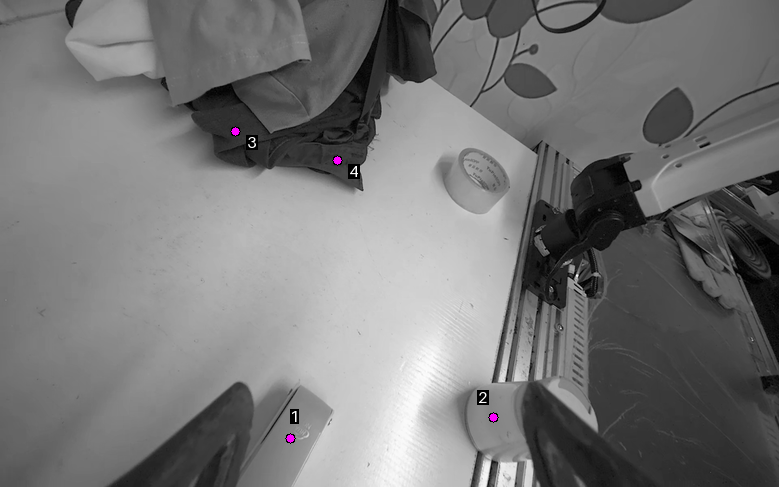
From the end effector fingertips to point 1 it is 14.5 centimetres.
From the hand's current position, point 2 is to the right.
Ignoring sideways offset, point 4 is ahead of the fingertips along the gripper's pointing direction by 33.2 centimetres.
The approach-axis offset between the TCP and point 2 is 9.3 centimetres.
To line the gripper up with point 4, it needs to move 6.9 centimetres to the left.
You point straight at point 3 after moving 17.3 centimetres to the left and 5.4 centimetres up.
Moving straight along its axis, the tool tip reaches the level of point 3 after 27.6 centimetres.
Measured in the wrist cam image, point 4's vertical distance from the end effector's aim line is 1.1 centimetres up.
